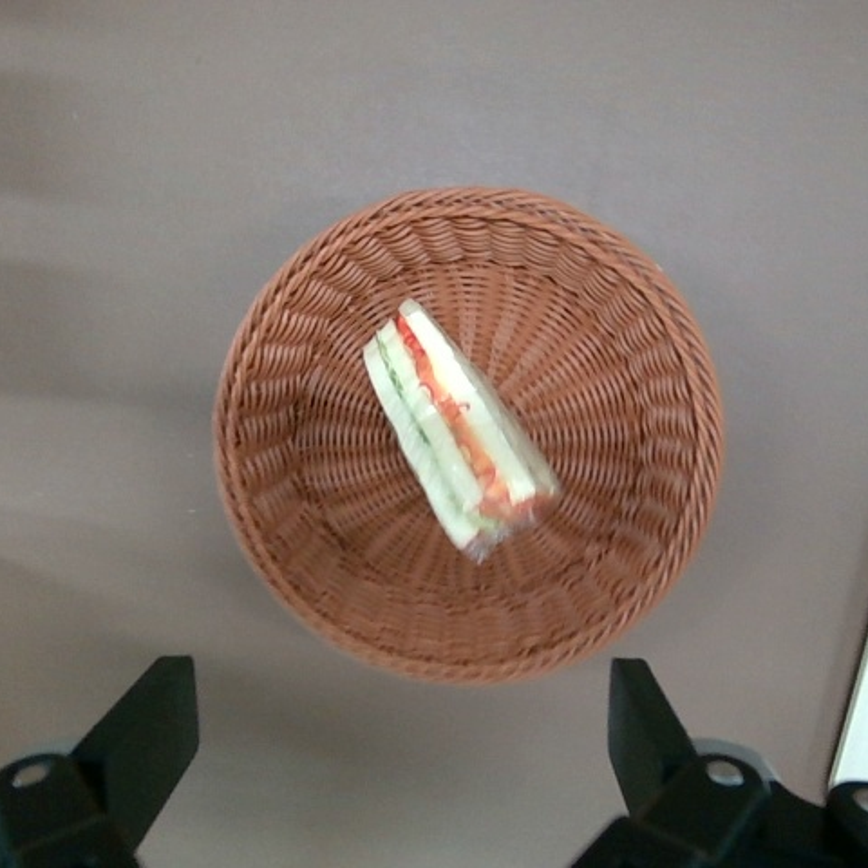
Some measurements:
Suppose the planner flips the frame vertically. Which side, left or right, holds the basket at x=574, y=324?
a) left
b) right
Answer: b
For someone behind the camera facing the same way, is the basket at x=574, y=324 on their right-hand side?
a) no
b) yes
Answer: b
